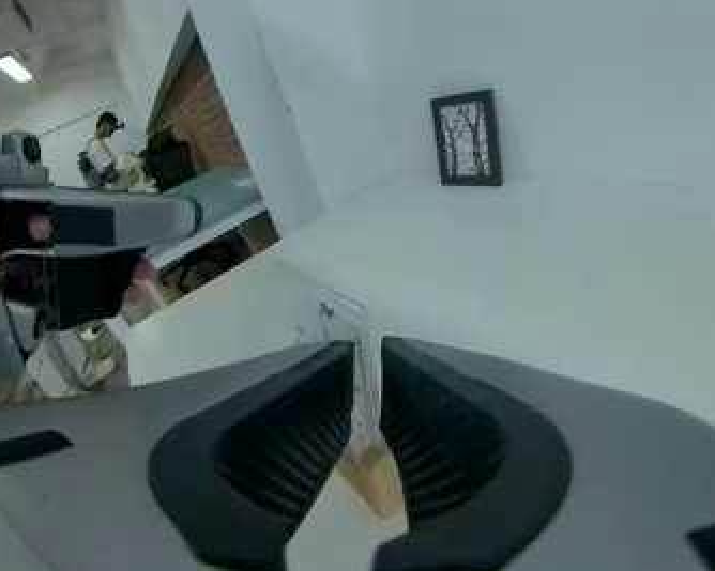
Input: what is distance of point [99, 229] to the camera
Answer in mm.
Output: 138mm from the camera.
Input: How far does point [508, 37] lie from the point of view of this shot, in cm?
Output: Close to 32.6cm.
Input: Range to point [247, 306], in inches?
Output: 17.3in.
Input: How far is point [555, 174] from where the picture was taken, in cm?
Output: 41.7cm.
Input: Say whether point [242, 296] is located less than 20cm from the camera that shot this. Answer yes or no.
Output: no
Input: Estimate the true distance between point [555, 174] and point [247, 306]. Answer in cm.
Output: My estimate is 48.2cm.
